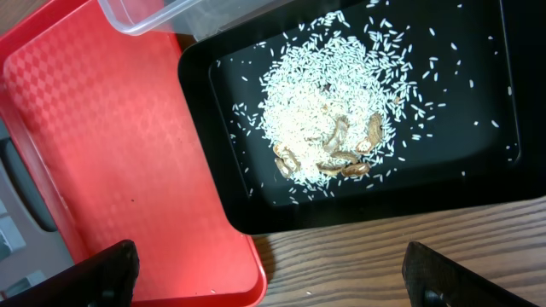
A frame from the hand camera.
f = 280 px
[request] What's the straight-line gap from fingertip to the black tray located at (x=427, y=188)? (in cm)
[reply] about 21cm
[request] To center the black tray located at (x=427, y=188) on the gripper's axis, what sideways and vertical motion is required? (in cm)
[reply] right: 14cm and down: 6cm
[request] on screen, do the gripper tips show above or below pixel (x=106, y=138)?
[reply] below
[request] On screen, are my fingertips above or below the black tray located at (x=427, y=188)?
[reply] below
